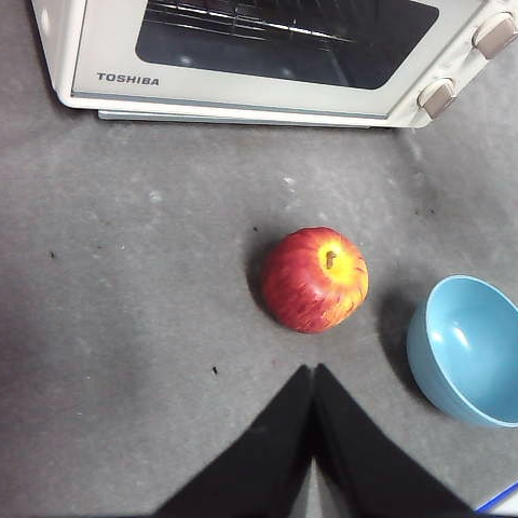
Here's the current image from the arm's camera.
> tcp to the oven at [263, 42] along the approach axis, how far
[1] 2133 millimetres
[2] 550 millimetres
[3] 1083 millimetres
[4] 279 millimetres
4
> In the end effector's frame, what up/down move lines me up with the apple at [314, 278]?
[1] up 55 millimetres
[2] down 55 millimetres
2
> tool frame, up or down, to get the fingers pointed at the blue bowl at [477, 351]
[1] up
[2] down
2
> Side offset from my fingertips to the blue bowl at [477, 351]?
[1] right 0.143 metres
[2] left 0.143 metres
1
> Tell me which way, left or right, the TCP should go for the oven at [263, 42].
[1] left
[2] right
1
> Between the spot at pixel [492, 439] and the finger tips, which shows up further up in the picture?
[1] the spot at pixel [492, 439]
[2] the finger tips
2
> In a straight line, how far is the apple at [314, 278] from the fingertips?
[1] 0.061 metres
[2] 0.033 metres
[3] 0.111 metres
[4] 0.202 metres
4
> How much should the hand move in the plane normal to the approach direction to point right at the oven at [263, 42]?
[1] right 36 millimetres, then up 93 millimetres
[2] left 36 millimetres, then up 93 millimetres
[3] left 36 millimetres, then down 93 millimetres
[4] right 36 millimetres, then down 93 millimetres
2
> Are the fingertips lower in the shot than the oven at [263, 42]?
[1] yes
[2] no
1
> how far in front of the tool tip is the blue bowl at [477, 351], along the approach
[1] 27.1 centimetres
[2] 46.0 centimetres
1
